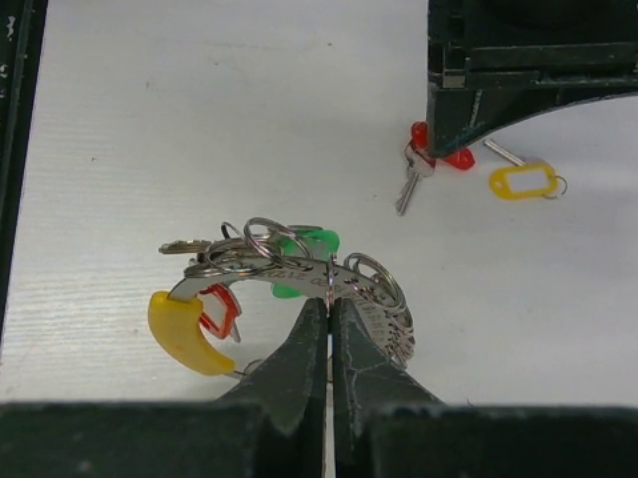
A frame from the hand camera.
### Which is closer: the point at (529, 48), the point at (128, 280)?
The point at (529, 48)

### How much further away from here is the point at (362, 20) than the point at (457, 43)?
Around 14.9 centimeters

### Checking: how far is the point at (446, 7) from my camera right now?
Around 23.1 centimeters

### Any idea how far the point at (362, 20) is from the point at (381, 438)?
Around 37.2 centimeters

### At what distance from the camera does the point at (381, 438) appear?
Around 3.5 centimeters

### Looking at this photo, what's the depth of the point at (521, 9)?
Around 20.2 centimeters

